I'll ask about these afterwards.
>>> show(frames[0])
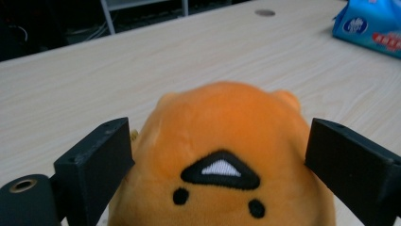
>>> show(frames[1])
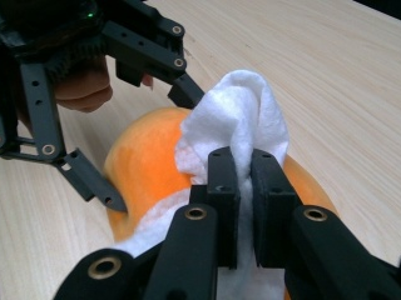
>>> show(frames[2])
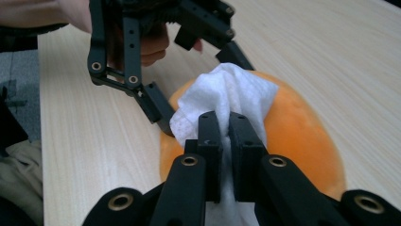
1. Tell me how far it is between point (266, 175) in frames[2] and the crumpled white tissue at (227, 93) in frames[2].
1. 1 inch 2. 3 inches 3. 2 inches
3
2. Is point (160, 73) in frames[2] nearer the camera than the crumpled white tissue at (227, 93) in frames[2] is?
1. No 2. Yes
1
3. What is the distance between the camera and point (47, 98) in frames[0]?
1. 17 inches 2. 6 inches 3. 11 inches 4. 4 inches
3
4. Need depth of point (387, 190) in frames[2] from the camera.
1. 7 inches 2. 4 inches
1
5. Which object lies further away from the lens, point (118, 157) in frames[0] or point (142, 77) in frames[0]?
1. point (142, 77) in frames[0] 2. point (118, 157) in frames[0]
1
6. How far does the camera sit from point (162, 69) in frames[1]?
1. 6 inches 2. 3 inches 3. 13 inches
1
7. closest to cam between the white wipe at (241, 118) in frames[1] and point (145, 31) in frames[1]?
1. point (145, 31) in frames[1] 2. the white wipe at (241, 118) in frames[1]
2
